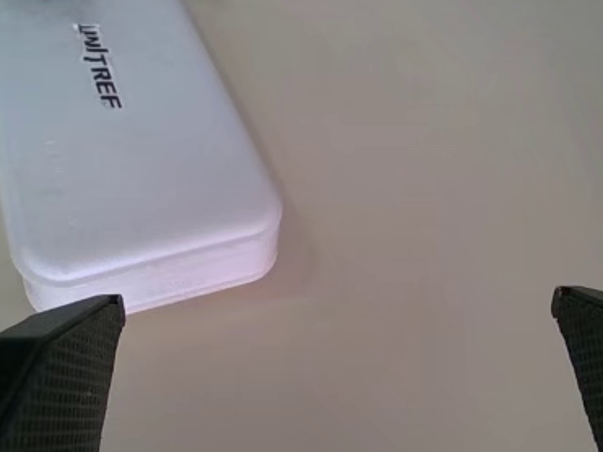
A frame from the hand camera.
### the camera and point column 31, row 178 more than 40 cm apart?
no

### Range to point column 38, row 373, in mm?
69 mm

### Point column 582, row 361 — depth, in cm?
9.4 cm

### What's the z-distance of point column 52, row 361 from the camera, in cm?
7.3 cm

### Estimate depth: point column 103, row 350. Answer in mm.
92 mm

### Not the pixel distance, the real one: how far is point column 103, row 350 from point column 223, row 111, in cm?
12.7 cm

